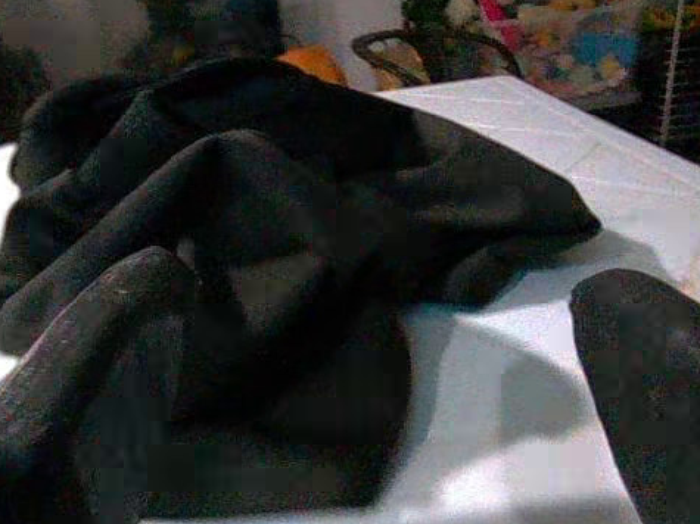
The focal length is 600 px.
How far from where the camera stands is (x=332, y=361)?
22.8 centimetres

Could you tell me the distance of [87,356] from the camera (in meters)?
0.067

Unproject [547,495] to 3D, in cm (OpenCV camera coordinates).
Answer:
(6.2, 7.3, 18.7)

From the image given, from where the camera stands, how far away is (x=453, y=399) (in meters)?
0.230

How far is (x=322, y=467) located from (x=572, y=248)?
210 millimetres

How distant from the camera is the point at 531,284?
0.305 m

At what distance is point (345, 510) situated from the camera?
0.186 metres

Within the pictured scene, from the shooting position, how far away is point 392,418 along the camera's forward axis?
216 mm

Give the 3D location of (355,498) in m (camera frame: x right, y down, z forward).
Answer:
(0.002, 0.075, 0.188)

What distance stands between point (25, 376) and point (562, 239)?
28.0 cm

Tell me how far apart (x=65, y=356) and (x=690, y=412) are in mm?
73

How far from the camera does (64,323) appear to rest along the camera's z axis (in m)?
0.072

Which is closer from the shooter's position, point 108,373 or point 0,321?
point 108,373

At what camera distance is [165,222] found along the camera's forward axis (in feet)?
0.718

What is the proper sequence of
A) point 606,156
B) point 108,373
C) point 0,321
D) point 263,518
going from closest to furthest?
point 108,373, point 263,518, point 0,321, point 606,156

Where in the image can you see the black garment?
(277,249)

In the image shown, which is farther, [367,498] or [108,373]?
[367,498]

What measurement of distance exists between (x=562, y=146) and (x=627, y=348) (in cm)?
48.6
